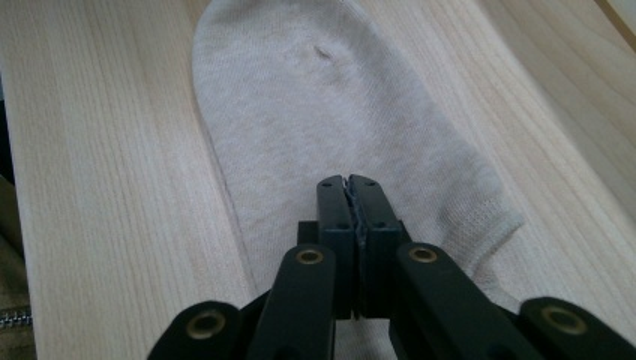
Query: Estimate the true distance between the spot at column 257, row 243 and the spot at column 75, row 87. Answer in inches.
Result: About 4.0 in.
Query: Compute the norm of the vector from the spot at column 465, row 261 to the spot at column 290, row 146. Answer in inches.
Result: I get 2.8 in.
Query: Need to know how much deeper the spot at column 75, row 87 is than the spot at column 257, row 243. Answer in inches.
Result: by 0.8 in
Query: Find the depth of the spot at column 588, row 188. Answer in inches.
Result: Maybe 4.5 in.
Query: Which sits in front relative to the camera, the spot at column 465, row 261 or the spot at column 470, row 69?
Result: It looks like the spot at column 465, row 261 is nearer.
Query: What distance is the spot at column 309, row 50 from the camera at, in inches?
Result: 5.3 in.
